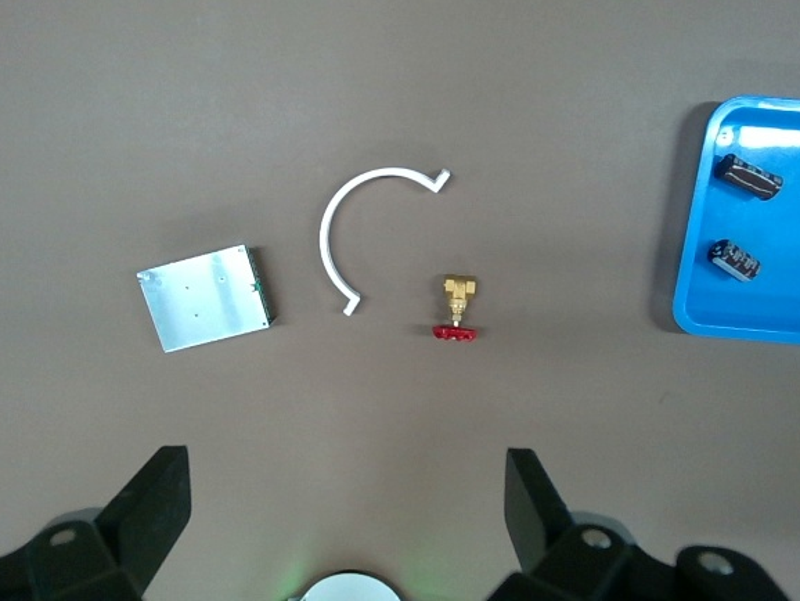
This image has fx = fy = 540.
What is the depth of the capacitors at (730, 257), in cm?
57.1
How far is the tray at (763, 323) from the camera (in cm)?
59.8
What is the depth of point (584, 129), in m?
0.599
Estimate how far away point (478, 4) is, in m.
0.577
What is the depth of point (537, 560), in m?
0.115
